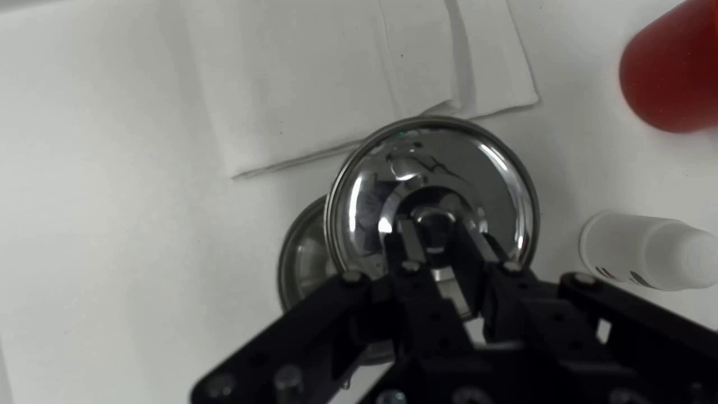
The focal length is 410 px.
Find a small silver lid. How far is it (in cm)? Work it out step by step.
Pixel: (437, 153)
Edge pixels: (326, 204), (532, 185)
Size in pixels = √((532 - 326)² + (204 - 185)²) = 207 px
Real size ≈ 9.3 cm
Depth = focal length · real size / size in pixels = 410 · 9.3 / 207 = 18.4 cm
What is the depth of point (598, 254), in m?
0.254
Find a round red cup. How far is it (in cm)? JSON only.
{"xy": [669, 62], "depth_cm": 23.5}
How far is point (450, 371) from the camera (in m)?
0.078
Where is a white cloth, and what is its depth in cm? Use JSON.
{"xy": [320, 69], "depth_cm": 26.3}
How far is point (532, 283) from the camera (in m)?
0.122
